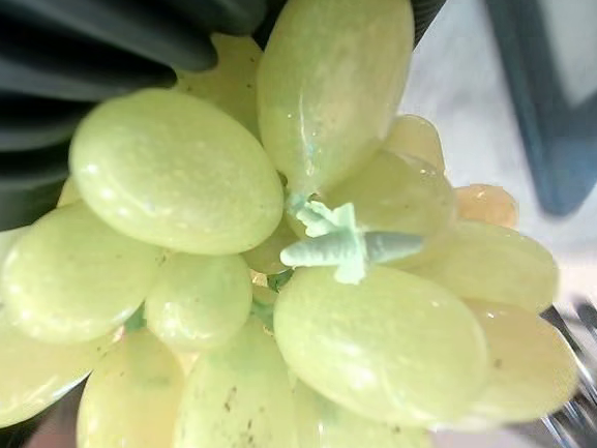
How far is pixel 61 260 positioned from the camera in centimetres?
6.1

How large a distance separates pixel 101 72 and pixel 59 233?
0.033 meters

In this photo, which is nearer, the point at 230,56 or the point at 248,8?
the point at 248,8

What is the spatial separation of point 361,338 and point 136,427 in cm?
5.5

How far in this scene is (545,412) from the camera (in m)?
0.070

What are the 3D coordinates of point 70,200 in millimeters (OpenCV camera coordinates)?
(-51, -5, 70)

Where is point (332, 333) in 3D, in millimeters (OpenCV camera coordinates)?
(7, 22, 64)

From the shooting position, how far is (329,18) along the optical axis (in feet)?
0.211

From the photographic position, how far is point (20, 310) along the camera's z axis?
0.196 feet

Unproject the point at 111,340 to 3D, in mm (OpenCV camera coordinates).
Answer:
(-45, 28, 75)

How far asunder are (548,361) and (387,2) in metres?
0.078

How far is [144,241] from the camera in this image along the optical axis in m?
0.069

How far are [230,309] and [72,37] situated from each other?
0.182 ft

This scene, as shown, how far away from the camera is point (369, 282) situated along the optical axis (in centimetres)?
6.5

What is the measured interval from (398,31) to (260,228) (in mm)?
48

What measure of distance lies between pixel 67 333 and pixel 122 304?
0.011 metres

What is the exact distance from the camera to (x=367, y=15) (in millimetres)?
65

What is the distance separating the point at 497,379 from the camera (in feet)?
0.216

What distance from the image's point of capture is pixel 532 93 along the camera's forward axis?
467 millimetres
